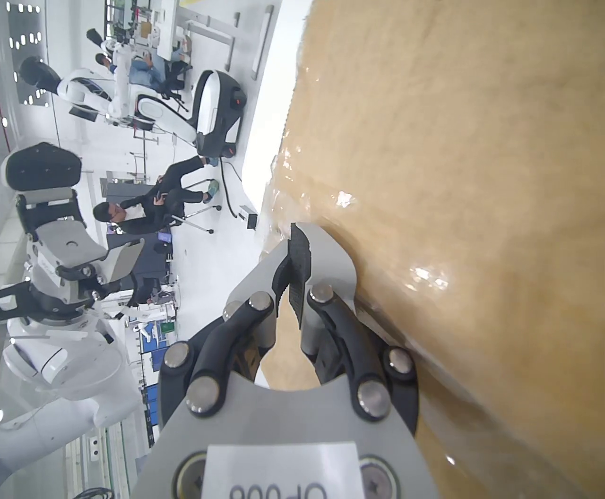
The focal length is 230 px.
Point <171, 211> is at a depth of 2.16 m.
Going straight from point <228, 157> to point <100, 13> covers 5.51 m.
The depth offset of point <206, 267> relative to point <280, 166> is 2.81 m.
